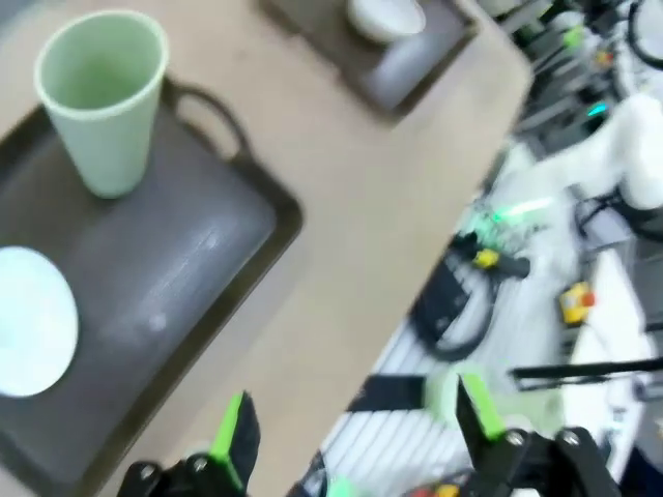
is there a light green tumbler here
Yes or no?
yes
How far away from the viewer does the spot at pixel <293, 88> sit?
approx. 0.456 metres
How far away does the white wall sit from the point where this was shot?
no white wall visible
